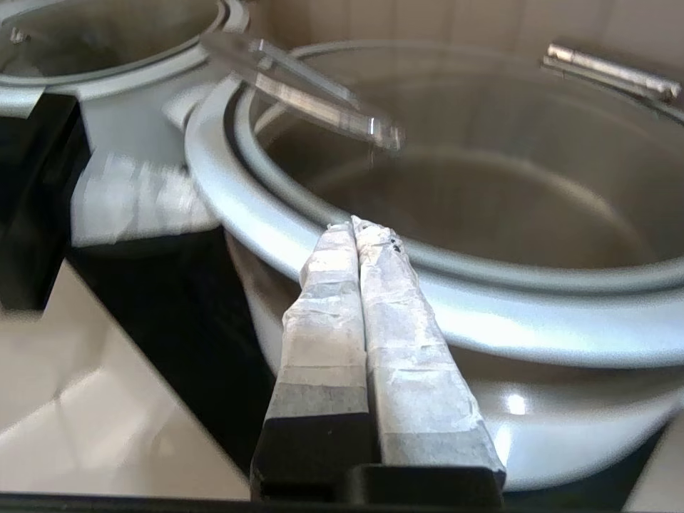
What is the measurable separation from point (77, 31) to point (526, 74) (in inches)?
21.61

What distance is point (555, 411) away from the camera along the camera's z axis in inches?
7.70

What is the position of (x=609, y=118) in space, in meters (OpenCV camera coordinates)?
(0.196, -0.101, 0.345)

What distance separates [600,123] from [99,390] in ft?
1.36

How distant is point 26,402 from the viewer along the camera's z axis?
31.0cm

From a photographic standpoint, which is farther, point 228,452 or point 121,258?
point 121,258

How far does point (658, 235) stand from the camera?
0.30 meters

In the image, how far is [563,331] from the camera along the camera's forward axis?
0.16 meters

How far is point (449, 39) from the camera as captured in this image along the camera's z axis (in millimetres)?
494

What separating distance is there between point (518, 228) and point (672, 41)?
18.9 cm

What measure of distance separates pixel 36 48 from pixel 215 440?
1.726 ft

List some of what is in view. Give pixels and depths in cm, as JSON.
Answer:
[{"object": "pot", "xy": [573, 428], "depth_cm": 20.9}, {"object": "lid", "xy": [502, 315], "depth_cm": 16.0}]

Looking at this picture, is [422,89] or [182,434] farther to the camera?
[422,89]

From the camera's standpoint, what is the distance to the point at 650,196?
31.2cm

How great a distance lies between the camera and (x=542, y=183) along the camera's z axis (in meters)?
0.38

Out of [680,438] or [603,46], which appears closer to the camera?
[680,438]

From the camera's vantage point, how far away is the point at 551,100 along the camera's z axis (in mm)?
368

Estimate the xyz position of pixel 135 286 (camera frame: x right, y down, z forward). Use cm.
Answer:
(-17.9, 2.6, 38.7)
